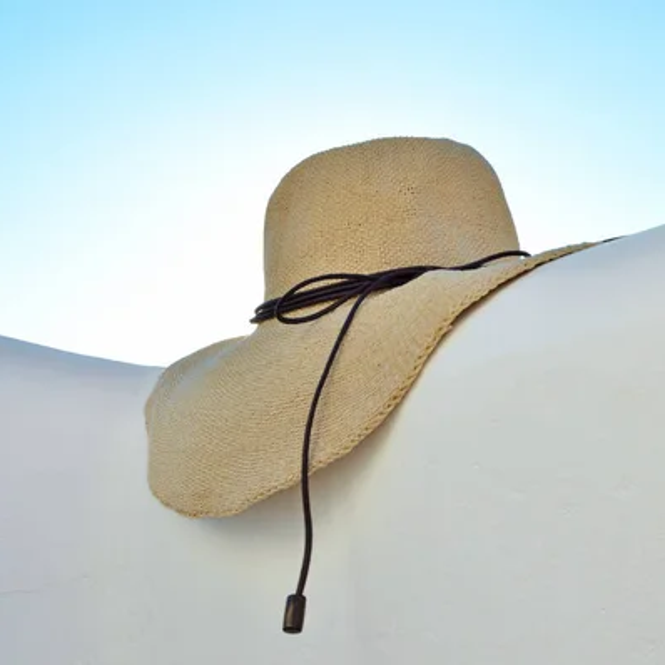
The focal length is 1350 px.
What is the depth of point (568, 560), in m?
0.773
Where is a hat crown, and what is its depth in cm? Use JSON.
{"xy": [385, 209], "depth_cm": 103.4}
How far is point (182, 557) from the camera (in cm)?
99.0
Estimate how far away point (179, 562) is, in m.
0.992
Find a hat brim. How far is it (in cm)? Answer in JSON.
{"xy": [276, 383], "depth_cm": 92.4}
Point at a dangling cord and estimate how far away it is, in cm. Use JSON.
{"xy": [335, 301], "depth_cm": 96.5}
